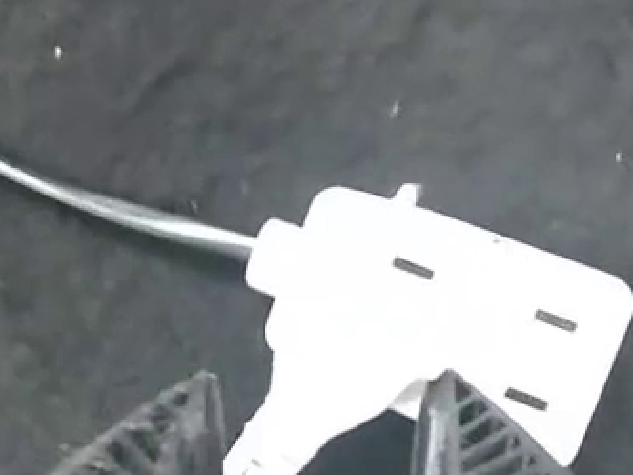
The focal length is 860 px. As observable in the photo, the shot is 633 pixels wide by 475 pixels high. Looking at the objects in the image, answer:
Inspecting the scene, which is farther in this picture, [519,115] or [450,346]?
[519,115]

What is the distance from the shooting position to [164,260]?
0.149 meters

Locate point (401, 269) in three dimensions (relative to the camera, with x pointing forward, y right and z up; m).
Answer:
(0.124, 0.012, -0.005)

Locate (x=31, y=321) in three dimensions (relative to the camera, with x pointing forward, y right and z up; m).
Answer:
(0.151, -0.051, -0.015)

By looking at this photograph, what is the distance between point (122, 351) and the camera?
0.149 m

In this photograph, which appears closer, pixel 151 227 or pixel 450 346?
pixel 450 346

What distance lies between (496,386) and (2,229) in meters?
0.090

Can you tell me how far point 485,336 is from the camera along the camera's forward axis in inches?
4.77

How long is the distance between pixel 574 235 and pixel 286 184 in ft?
0.158

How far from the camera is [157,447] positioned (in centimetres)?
11.0

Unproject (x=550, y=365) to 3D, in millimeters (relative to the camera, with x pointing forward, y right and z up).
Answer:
(120, 32, -18)

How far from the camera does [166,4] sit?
0.153 m

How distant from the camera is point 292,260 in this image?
0.127 metres

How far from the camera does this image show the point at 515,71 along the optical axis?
146mm

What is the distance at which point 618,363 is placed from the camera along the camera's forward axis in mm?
140

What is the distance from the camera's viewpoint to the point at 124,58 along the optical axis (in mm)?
153

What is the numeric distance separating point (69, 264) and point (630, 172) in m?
0.095

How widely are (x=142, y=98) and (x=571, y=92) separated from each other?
7.2 cm

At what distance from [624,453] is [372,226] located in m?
0.056

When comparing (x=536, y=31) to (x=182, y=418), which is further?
(x=536, y=31)

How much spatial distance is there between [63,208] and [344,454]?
0.065m
